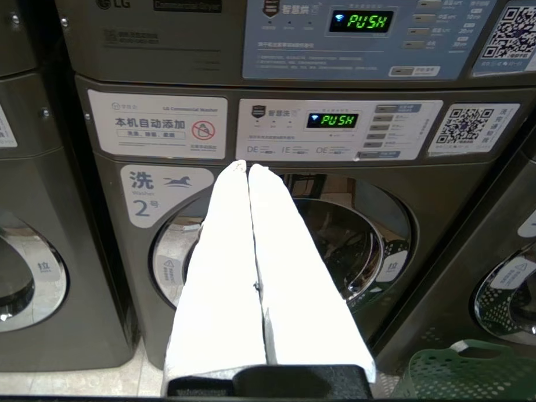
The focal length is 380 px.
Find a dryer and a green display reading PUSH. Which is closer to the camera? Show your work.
Dryer: at (497, 295), depth: about 83.8 cm
Green display reading PUSH: at (349, 21), depth: about 43.6 cm
Comparison: 43.6 < 83.8
Answer: green display reading PUSH
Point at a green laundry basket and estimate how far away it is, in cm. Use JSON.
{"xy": [445, 375], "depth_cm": 96.8}
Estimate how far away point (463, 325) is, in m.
0.945
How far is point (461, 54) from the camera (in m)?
0.472
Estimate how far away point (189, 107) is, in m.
0.517
